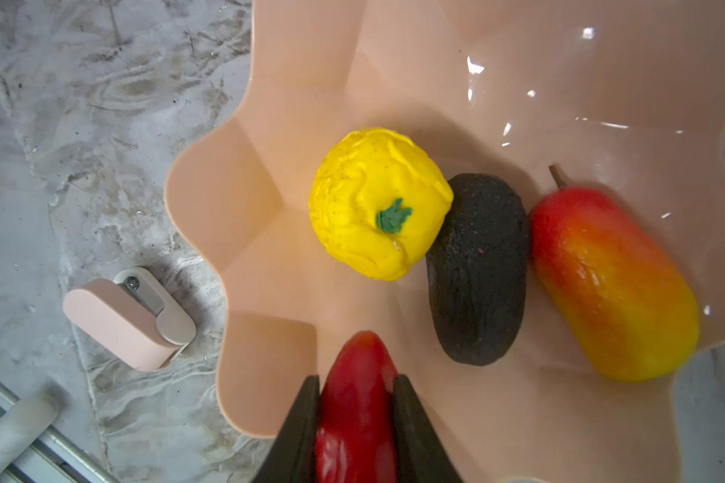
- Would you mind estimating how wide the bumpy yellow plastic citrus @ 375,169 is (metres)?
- ~0.06 m.
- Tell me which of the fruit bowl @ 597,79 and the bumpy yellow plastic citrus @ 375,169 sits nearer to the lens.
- The bumpy yellow plastic citrus.
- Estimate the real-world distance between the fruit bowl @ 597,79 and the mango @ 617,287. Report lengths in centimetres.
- ~9 cm.
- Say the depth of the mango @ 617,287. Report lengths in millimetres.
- ~114 mm.
